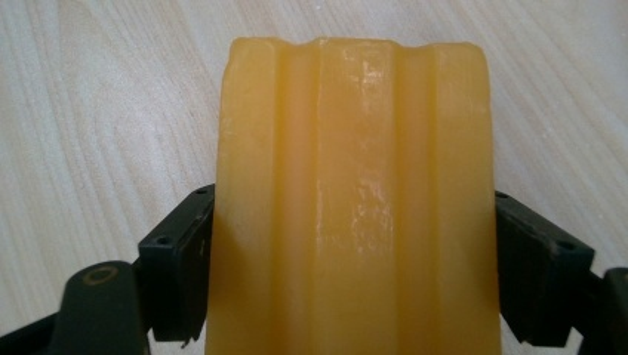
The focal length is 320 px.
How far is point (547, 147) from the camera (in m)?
0.113
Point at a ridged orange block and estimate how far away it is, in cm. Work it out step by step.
Pixel: (354, 258)
Edges: (216, 196), (492, 196)
Span in pixels = 492 − 216 = 276 px
Real span ≈ 6.3 cm
Depth = focal length × real span / span in pixels = 320 × 6.3 / 276 = 7.3 cm
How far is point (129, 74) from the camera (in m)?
0.118
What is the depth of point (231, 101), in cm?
7.7
